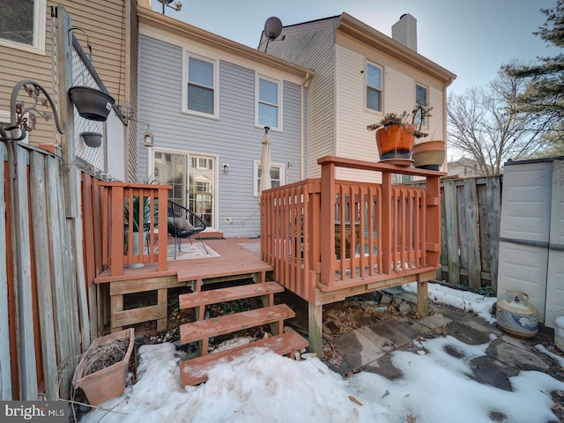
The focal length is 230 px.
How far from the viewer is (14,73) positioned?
405cm

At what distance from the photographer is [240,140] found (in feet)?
19.9

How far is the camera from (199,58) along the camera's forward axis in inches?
219

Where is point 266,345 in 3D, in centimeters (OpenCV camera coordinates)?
(-13, 111, 185)

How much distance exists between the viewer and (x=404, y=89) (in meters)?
7.25

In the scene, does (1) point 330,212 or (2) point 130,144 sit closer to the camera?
(1) point 330,212

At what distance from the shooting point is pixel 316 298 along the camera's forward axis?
2.01 metres

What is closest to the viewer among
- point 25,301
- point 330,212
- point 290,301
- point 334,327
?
point 25,301

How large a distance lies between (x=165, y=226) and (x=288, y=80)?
20.0 ft

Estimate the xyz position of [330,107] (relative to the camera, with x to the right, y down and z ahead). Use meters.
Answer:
(1.36, -2.91, 6.27)

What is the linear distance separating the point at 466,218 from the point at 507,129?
416 inches

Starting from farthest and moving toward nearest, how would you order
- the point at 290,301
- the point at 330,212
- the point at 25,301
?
the point at 290,301, the point at 330,212, the point at 25,301

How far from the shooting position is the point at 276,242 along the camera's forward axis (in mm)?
2629

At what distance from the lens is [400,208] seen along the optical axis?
2.41 meters

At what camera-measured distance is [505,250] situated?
8.38 feet

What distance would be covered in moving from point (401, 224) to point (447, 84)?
890 cm

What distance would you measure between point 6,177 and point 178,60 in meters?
5.53

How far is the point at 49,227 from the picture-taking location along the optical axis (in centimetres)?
142

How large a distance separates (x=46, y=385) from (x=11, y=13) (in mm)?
6442

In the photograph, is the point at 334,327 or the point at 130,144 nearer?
the point at 334,327

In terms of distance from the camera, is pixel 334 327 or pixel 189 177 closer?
pixel 334 327

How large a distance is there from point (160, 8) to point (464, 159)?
16022 mm

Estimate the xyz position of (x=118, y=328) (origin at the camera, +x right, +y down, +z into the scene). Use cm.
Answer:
(-155, 111, 213)
